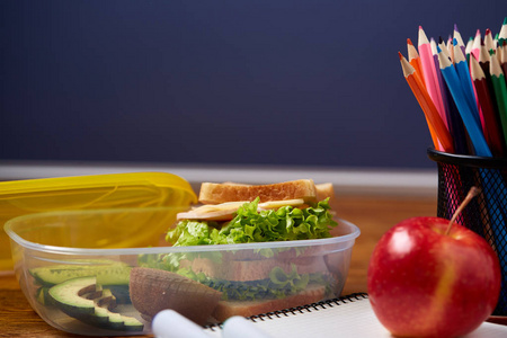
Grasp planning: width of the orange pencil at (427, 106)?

roughly 0.8 centimeters

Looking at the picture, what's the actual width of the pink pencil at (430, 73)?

About 0.8 centimeters.

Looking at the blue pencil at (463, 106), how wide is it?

The blue pencil at (463, 106): about 0.7 centimeters.

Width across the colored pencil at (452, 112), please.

About 0.7 centimeters, judging by the image.

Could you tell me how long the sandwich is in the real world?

About 13.5 centimeters, I think.

